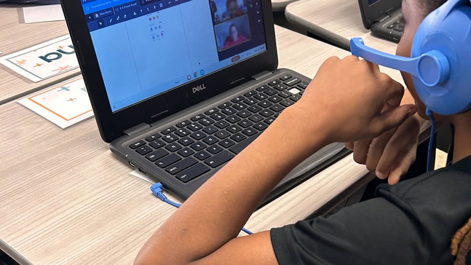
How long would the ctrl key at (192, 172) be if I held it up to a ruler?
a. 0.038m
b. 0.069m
a.
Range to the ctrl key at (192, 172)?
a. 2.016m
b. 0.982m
b.
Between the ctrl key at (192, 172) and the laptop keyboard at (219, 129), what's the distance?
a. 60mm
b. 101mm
b.
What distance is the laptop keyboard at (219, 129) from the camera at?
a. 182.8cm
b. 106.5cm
b.
